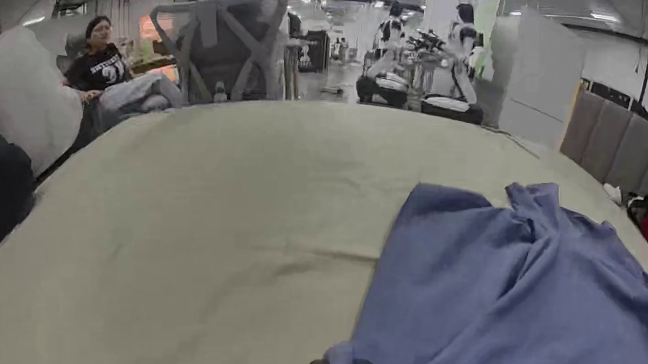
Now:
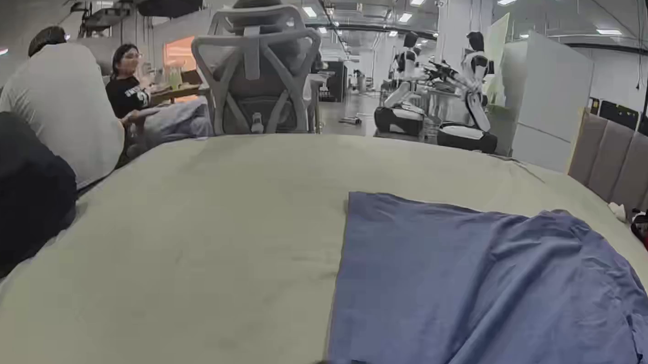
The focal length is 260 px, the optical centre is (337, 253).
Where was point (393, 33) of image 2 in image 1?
[379, 4]
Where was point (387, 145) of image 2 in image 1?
[366, 114]
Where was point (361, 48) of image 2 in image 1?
[345, 18]
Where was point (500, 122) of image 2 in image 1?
[487, 95]
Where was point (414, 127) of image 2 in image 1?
[397, 98]
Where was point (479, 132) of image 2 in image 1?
[465, 104]
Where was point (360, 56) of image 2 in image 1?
[343, 26]
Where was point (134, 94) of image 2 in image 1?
[100, 70]
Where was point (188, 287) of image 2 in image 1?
[119, 296]
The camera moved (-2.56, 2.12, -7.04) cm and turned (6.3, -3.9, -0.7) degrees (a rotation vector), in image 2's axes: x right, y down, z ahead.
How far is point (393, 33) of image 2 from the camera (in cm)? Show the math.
Match in image 1: (379, 4)
Lens distortion: too large to triangulate
Depth by eye ≈ 499.1 cm
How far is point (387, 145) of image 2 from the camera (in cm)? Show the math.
Match in image 1: (366, 114)
Lens distortion: too large to triangulate
Depth by eye ≈ 85.1 cm
